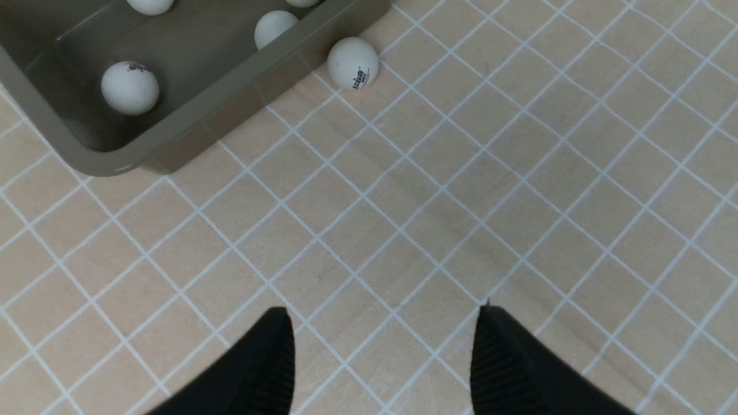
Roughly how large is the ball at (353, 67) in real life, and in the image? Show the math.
Real size ≈ 3.9 cm
Endpoints: (353, 37), (353, 90)
Size in pixels = 90 - 37 = 53 px
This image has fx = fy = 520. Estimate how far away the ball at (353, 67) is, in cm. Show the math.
Distance from the camera = focal length × real size / size in pixels = 520 × 3.9 / 53 = 38.3 cm
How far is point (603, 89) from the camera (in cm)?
43.0
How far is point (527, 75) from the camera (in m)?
0.433
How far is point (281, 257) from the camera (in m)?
0.381
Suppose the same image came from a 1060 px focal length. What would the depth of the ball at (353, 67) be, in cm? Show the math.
Distance from the camera = focal length × real size / size in pixels = 1060 × 3.9 / 53 = 78.0 cm
